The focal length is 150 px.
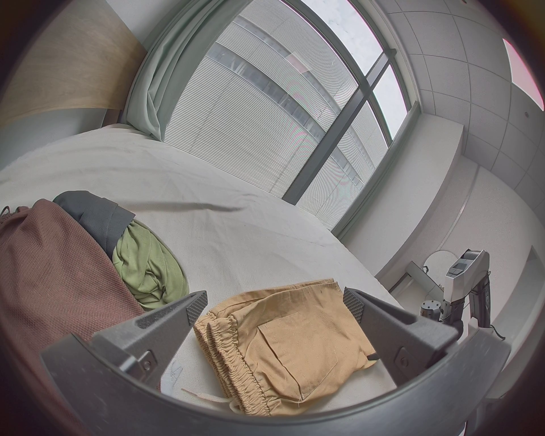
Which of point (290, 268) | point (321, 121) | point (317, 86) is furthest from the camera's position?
point (321, 121)

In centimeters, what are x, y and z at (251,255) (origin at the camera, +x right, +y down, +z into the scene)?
(-5.5, 9.6, 37.6)

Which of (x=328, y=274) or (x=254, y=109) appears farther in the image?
(x=254, y=109)

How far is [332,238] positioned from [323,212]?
0.626 meters

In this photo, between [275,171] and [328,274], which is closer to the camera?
[328,274]

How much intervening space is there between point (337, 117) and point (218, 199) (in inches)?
59.10

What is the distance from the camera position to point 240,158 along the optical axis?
110.7cm

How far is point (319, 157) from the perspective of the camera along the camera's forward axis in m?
1.359

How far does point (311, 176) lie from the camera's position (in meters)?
1.424

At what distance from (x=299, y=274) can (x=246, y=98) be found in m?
1.161

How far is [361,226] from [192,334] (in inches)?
87.46

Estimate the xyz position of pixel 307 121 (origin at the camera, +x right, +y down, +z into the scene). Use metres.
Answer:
(0.321, -0.893, 1.173)

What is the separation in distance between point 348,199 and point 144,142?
215.8cm

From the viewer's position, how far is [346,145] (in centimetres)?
138.9

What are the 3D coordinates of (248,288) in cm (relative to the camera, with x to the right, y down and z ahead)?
(-4.7, 14.1, 27.6)

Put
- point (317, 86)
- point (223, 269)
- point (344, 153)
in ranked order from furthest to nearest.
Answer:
point (344, 153), point (317, 86), point (223, 269)

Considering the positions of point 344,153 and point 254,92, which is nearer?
point 254,92

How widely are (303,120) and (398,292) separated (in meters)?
2.586

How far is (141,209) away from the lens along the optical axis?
0.828 ft

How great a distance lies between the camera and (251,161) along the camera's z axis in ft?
3.812

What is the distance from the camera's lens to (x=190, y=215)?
354mm

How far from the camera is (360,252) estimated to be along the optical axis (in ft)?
5.984

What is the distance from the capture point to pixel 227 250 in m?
0.336
